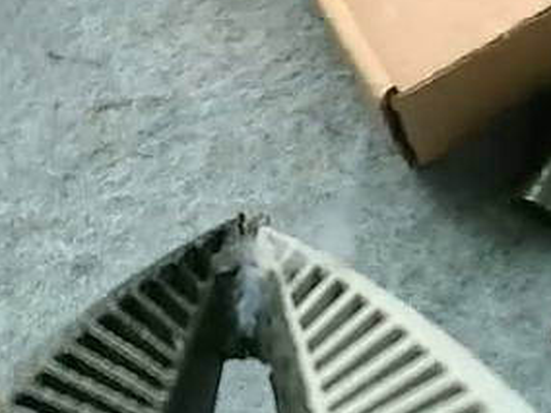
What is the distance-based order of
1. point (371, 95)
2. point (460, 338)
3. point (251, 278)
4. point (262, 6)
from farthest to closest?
point (262, 6), point (460, 338), point (371, 95), point (251, 278)

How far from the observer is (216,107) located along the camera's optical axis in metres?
0.253

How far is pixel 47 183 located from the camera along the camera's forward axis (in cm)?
26.5

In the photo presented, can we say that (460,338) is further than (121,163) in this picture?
No

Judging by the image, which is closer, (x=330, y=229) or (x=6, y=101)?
(x=330, y=229)

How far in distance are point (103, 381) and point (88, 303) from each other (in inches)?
6.10

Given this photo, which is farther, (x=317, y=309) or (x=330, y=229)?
(x=330, y=229)

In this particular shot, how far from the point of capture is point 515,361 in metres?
0.213

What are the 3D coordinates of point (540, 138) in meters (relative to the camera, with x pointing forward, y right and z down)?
(0.212, 0.065, -0.017)

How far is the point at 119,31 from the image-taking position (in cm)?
27.1

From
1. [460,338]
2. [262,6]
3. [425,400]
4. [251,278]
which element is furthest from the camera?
[262,6]

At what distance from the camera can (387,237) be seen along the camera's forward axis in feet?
0.752

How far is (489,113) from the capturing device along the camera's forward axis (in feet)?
0.706

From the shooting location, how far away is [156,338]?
0.355 ft

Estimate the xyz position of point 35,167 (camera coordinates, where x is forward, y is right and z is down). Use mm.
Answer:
(268, -73, -12)

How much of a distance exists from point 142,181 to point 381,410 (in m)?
0.171

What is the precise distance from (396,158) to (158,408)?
0.148 meters

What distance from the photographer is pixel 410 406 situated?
0.312 ft

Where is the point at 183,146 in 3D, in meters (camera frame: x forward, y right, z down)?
(0.254, -0.027, -0.017)

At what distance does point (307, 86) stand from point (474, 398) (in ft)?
0.529

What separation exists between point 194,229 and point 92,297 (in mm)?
35

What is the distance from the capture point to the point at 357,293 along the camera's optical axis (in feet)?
0.367
